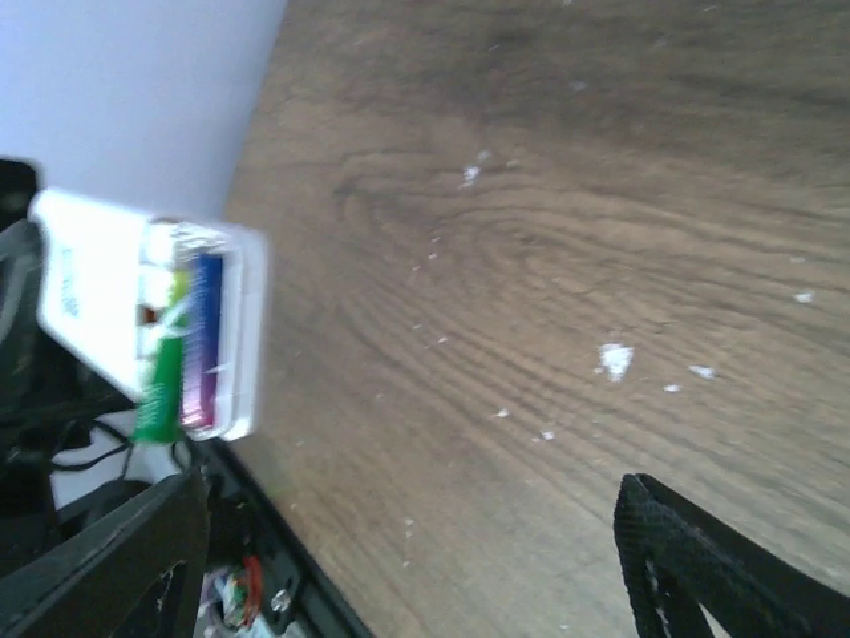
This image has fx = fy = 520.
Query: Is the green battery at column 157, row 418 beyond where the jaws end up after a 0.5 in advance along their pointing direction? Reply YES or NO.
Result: YES
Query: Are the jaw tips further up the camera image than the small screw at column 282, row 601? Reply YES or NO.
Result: YES.
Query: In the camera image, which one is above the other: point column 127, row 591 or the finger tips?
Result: The finger tips appear above point column 127, row 591 in the camera image.
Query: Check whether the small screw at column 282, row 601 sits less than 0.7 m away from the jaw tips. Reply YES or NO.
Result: YES
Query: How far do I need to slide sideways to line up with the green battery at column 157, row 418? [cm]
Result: Approximately 6.7 cm to the left.
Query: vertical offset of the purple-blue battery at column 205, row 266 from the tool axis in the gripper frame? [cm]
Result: You'd move 3.2 cm up.
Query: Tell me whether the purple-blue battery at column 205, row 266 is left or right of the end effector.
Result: left
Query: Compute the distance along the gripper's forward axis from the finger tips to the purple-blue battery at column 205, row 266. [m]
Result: Close to 0.039 m.
